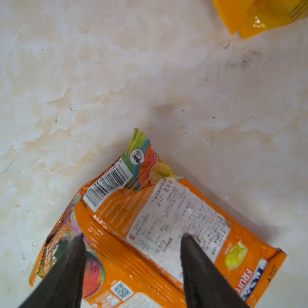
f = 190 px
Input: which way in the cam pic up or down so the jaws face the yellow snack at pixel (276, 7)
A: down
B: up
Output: B
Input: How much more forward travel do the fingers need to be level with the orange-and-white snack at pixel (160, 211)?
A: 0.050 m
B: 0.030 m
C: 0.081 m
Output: B
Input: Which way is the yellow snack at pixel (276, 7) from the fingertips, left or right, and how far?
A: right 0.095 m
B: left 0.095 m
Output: A
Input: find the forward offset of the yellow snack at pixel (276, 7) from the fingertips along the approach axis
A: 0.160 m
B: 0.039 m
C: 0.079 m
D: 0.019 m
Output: C
